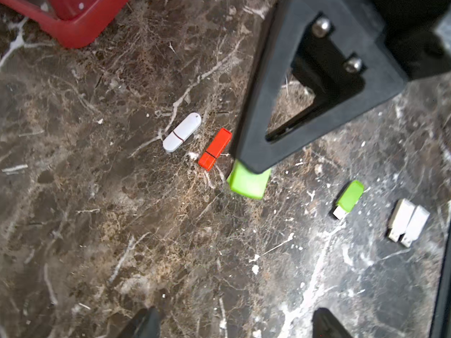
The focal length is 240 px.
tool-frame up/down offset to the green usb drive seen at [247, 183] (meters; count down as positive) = -0.032
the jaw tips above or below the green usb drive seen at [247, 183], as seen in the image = below
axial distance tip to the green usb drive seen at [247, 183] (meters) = 0.048
